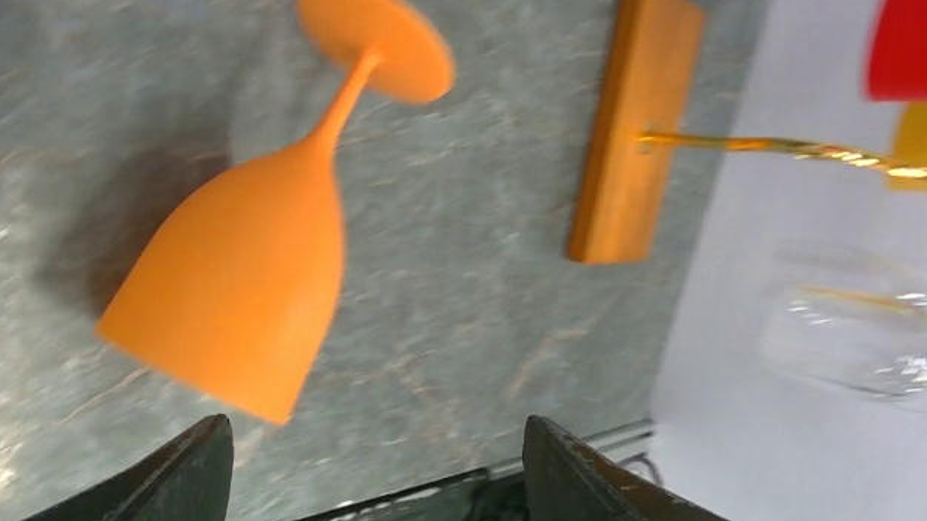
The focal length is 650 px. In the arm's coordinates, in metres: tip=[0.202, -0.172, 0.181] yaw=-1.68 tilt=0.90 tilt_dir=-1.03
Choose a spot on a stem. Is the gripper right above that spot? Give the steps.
Stem: at (325, 134)
Where the gripper would land: (139, 315)
Gap right in the picture ≈ 0.087 m
Gap up in the picture ≈ 0.057 m
Picture right, in the arm's axes = (cos(yaw), sin(yaw)) = (cos(-1.68), sin(-1.68)) = (-0.109, -0.994)
Picture up, in the arm's axes = (-sin(yaw), cos(yaw)) = (0.994, -0.109)
Move = gap right * picture right + gap up * picture up = 0.087 * (-0.109, -0.994) + 0.057 * (0.994, -0.109) = (0.047, -0.093) m
New position = tip + move = (0.202, -0.172) + (0.047, -0.093) = (0.249, -0.265) m
Distance to move = sqrt(0.047^2 + (-0.093)^2) = 0.104 m
Lined up (within 0.02 m)? 0.104 >= 0.02, so no
